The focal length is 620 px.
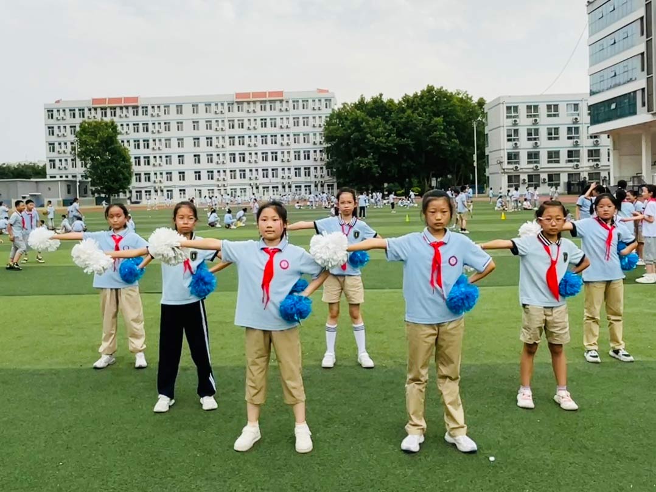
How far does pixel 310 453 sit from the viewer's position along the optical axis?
4.38 meters

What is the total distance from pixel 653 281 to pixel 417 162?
6654 centimetres

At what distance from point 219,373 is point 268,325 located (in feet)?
7.41

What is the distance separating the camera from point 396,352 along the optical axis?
23.5 feet

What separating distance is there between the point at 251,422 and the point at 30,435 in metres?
1.74

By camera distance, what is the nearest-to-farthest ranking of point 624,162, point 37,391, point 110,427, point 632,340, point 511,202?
point 110,427 < point 37,391 < point 632,340 < point 511,202 < point 624,162

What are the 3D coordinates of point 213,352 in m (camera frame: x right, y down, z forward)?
(-1.33, 1.24, 7.28)

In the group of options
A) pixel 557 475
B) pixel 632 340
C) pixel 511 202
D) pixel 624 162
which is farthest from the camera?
pixel 624 162

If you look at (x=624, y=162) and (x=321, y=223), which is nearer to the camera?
(x=321, y=223)

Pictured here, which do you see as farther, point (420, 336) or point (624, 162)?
point (624, 162)

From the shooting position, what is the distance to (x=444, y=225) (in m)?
4.39

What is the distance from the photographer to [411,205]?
5991 centimetres

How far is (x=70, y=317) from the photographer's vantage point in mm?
9523

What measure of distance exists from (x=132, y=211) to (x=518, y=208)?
1516 inches

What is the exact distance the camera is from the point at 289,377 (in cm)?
450

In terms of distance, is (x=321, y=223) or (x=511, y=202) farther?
(x=511, y=202)

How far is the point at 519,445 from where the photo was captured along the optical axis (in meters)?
4.48

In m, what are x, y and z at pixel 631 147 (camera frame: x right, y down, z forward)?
(26.70, -8.66, 54.75)

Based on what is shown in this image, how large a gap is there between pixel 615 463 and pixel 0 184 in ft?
286

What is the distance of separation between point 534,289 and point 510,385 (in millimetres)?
1149

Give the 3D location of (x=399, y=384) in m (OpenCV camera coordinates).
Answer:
(0.69, 1.33, 6.00)

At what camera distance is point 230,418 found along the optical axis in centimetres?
513

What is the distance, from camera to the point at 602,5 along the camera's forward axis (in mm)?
49844
